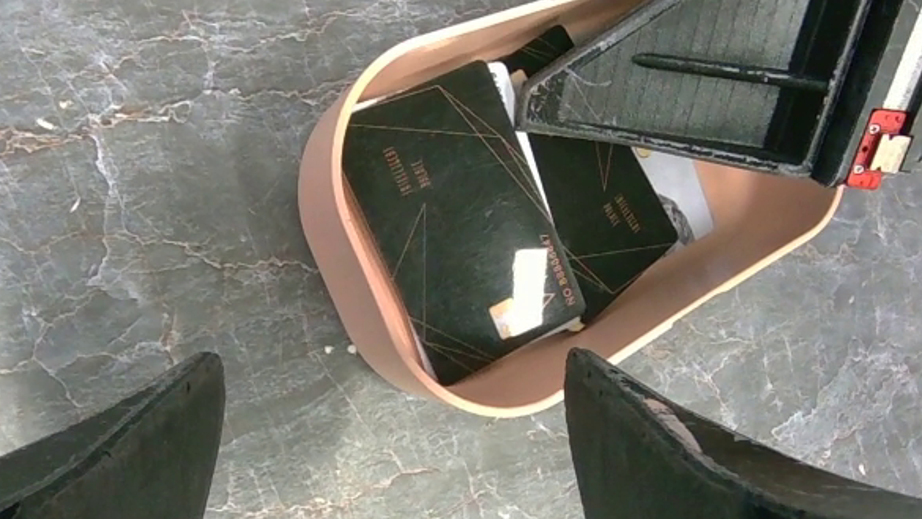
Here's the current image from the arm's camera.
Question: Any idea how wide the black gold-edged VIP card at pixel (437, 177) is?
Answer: Best guess: 5.3 centimeters.

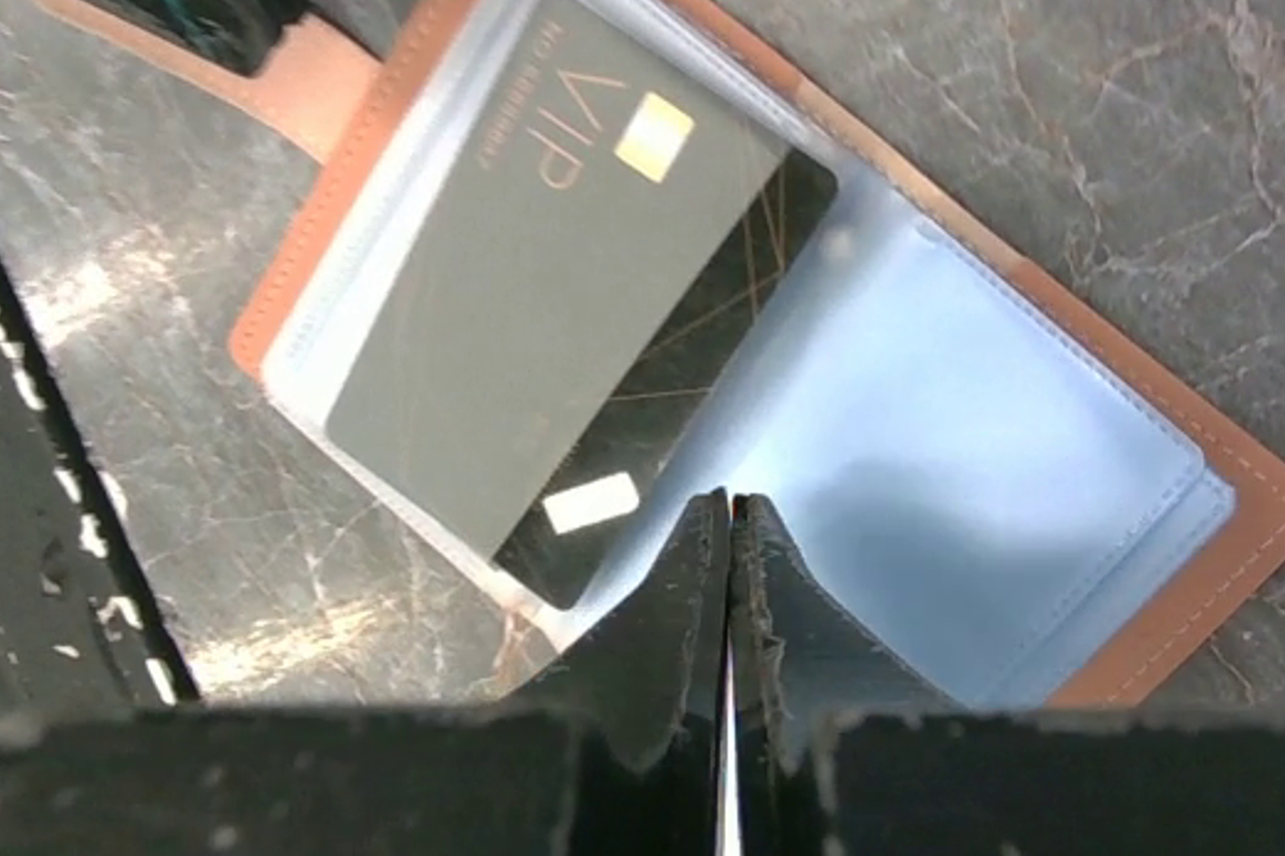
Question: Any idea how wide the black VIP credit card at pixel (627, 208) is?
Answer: Best guess: 5.3 centimeters.

